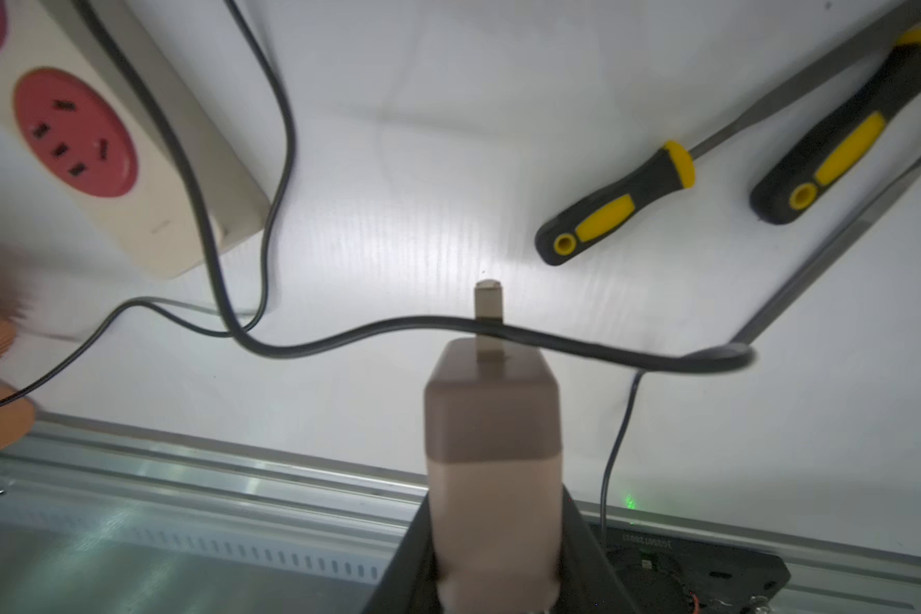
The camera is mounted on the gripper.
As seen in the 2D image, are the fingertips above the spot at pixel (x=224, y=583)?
Yes.
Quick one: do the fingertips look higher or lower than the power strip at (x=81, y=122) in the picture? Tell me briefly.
In the picture, the fingertips appear lower than the power strip at (x=81, y=122).
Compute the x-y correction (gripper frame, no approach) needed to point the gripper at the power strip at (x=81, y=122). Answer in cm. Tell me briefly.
Move 14.1 cm to the left and 8.7 cm up.
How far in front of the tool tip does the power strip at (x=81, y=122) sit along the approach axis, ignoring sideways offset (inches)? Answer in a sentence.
The approach depth from the fingertips to the power strip at (x=81, y=122) is about 2.7 in.
